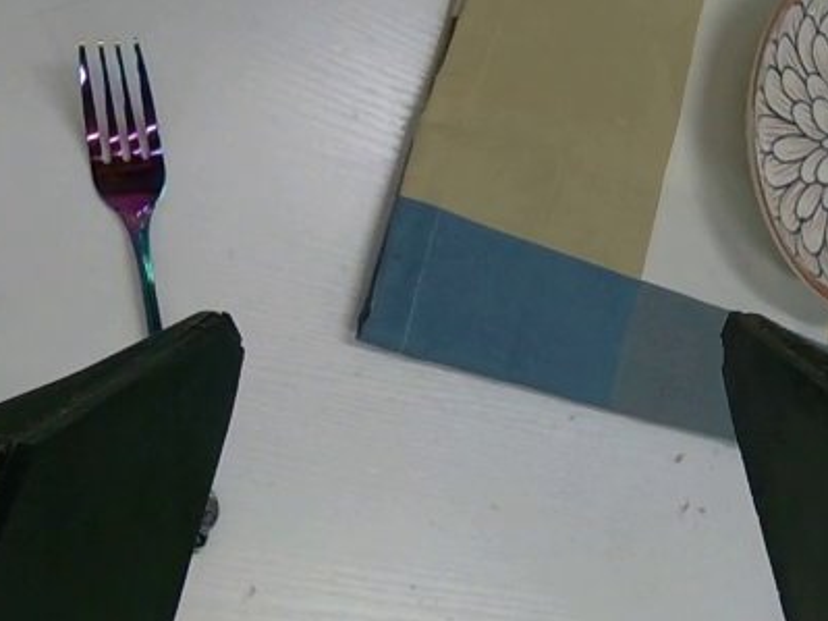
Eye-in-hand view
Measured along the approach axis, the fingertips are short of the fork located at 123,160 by 14.0 cm.
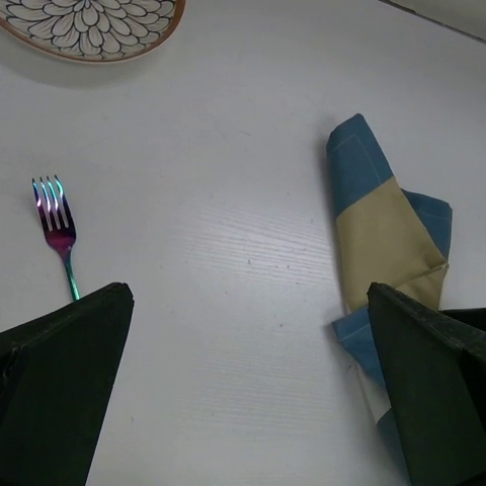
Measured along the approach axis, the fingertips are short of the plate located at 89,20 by 36.3 cm.
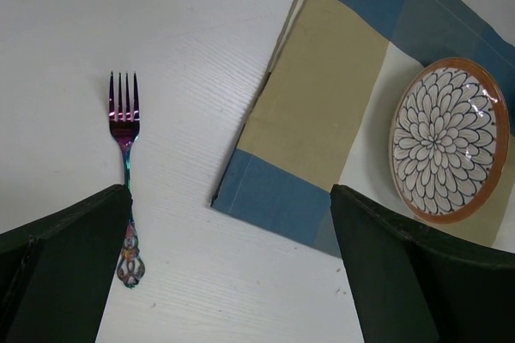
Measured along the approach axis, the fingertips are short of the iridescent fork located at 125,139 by 12.3 cm.
